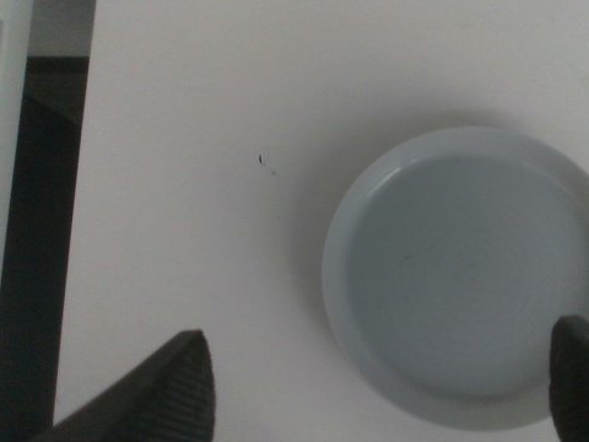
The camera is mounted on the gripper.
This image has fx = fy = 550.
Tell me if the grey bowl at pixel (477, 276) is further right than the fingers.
Yep
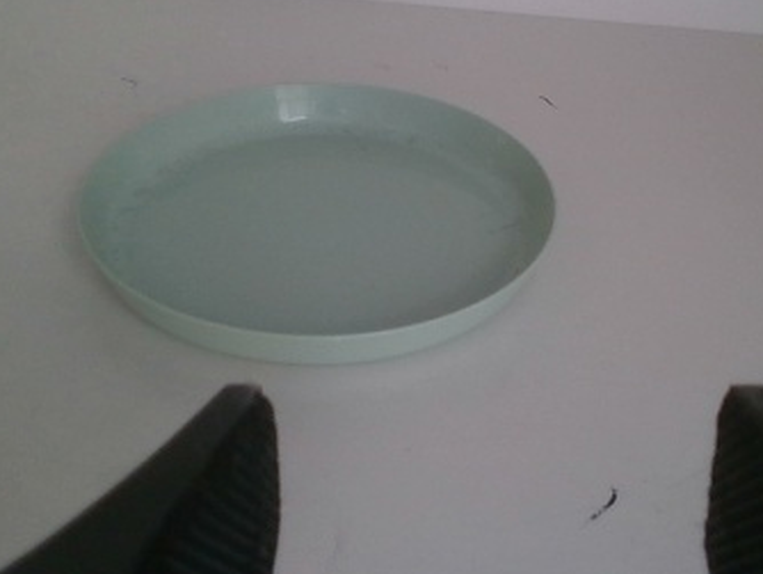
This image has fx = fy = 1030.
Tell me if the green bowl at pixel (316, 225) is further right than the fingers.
Nope
